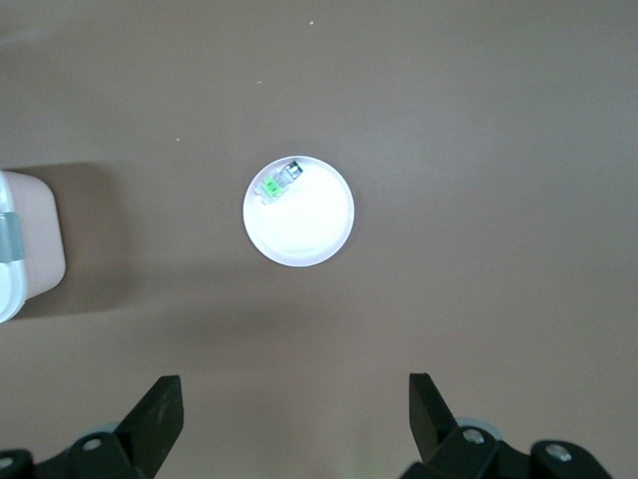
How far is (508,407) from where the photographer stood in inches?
27.72

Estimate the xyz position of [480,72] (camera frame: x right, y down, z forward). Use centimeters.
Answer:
(26.9, -28.4, 64.5)

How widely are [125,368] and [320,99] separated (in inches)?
23.13

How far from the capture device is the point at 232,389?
0.696 m

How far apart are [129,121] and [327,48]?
355 millimetres

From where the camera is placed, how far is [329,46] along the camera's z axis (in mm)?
638

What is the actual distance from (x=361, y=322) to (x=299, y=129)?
352mm

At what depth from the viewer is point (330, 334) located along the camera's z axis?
0.687 m

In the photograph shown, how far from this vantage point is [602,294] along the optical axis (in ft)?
2.246

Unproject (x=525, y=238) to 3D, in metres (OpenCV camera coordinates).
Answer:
(0.359, -0.005, 0.673)

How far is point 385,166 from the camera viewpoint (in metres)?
0.659

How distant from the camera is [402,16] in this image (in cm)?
63.5

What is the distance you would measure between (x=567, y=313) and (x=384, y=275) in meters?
0.340

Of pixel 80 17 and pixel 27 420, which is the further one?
pixel 27 420

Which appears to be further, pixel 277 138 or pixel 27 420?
pixel 27 420

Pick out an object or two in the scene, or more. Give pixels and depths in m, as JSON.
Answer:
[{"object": "pink plate", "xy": [310, 225], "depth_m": 0.664}]

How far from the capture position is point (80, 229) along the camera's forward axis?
0.664m

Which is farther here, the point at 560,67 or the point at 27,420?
the point at 27,420
